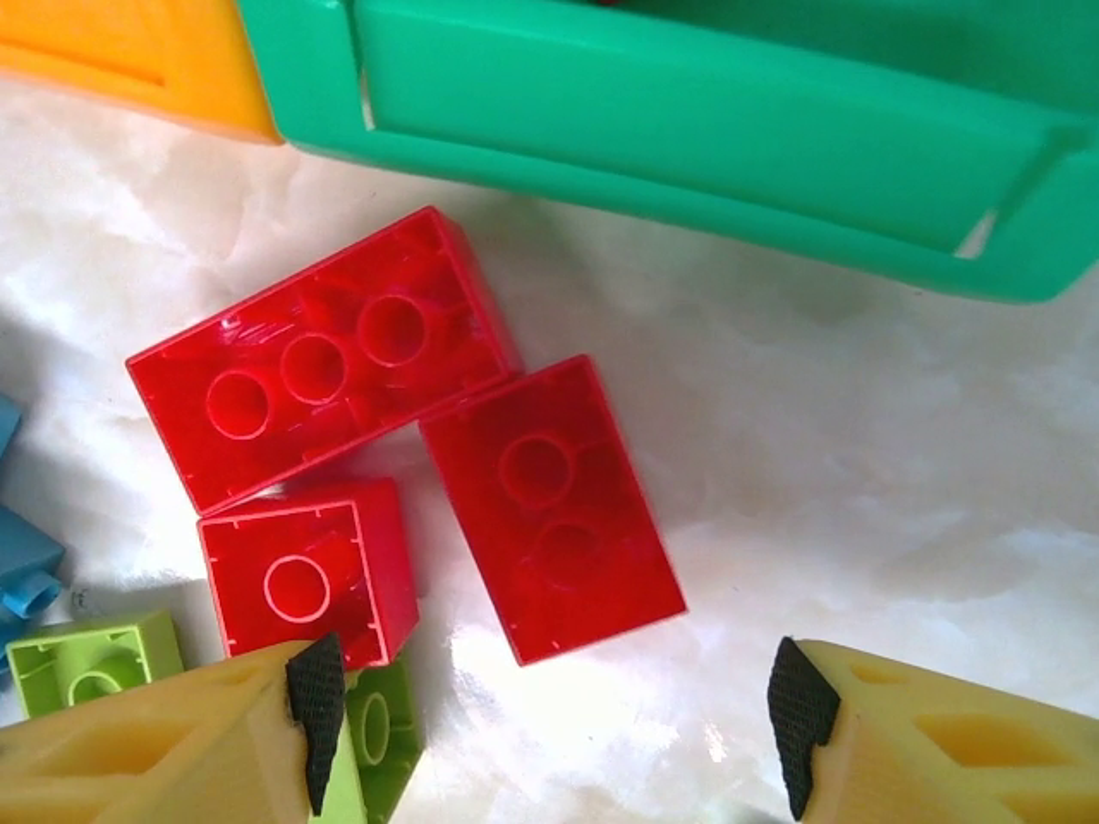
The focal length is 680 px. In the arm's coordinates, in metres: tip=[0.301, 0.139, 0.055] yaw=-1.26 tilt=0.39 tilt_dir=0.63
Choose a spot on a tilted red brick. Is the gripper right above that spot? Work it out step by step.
Tilted red brick: at (550, 507)
Spot straight below the gripper: (571, 608)
Error right in the picture ≈ -0.004 m
Error up in the picture ≈ 0.017 m
Picture right, in the arm's axes = (cos(yaw), sin(yaw)) = (cos(-1.26), sin(-1.26)) = (0.306, -0.952)
Picture up, in the arm's axes = (-sin(yaw), cos(yaw)) = (0.952, 0.306)
Move = error right × picture right + error up × picture up = -0.004 × (0.306, -0.952) + 0.017 × (0.952, 0.306) = (0.015, 0.009) m
New position = tip + move = (0.301, 0.139) + (0.015, 0.009) = (0.316, 0.148) m
Distance to move = √(0.015² + 0.009²) = 0.017 m
Lined up (within 0.02 m)? 0.017 < 0.02, so yes
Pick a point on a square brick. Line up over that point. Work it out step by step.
Square brick: at (308, 584)
Spot straight below the gripper: (571, 608)
Error right in the picture ≈ -0.050 m
Error up in the picture ≈ 0.001 m
Picture right, in the arm's axes = (cos(yaw), sin(yaw)) = (cos(-1.26), sin(-1.26)) = (0.306, -0.952)
Picture up, in the arm's axes = (-sin(yaw), cos(yaw)) = (0.952, 0.306)
Move = error right × picture right + error up × picture up = -0.050 × (0.306, -0.952) + 0.001 × (0.952, 0.306) = (-0.014, 0.048) m
New position = tip + move = (0.301, 0.139) + (-0.014, 0.048) = (0.287, 0.187) m
Distance to move = √((-0.014)² + 0.048²) = 0.050 m
Lined up already (within 0.02 m)? 0.050 ≥ 0.02, so no
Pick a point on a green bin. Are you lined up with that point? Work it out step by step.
Green bin: at (687, 122)
Spot straight below the gripper: (571, 608)
Error right in the picture ≈ 0.018 m
Error up in the picture ≈ 0.075 m
Picture right, in the arm's axes = (cos(yaw), sin(yaw)) = (cos(-1.26), sin(-1.26)) = (0.306, -0.952)
Picture up, in the arm's axes = (-sin(yaw), cos(yaw)) = (0.952, 0.306)
Move = error right × picture right + error up × picture up = 0.018 × (0.306, -0.952) + 0.075 × (0.952, 0.306) = (0.077, 0.006) m
New position = tip + move = (0.301, 0.139) + (0.077, 0.006) = (0.378, 0.145) m
Distance to move = √(0.077² + 0.006²) = 0.077 m
Lined up (within 0.02 m)? 0.077 ≥ 0.02, so no
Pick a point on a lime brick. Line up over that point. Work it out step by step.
Lime brick: at (88, 661)
Spot straight below the gripper: (571, 608)
Error right in the picture ≈ -0.107 m
Error up in the picture ≈ -0.022 m
Picture right, in the arm's axes = (cos(yaw), sin(yaw)) = (cos(-1.26), sin(-1.26)) = (0.306, -0.952)
Picture up, in the arm's axes = (-sin(yaw), cos(yaw)) = (0.952, 0.306)
Move = error right × picture right + error up × picture up = -0.107 × (0.306, -0.952) + (-0.022) × (0.952, 0.306) = (-0.054, 0.095) m
New position = tip + move = (0.301, 0.139) + (-0.054, 0.095) = (0.247, 0.234) m
Distance to move = √((-0.054)² + 0.095²) = 0.109 m
Lined up already (within 0.02 m)? 0.109 ≥ 0.02, so no
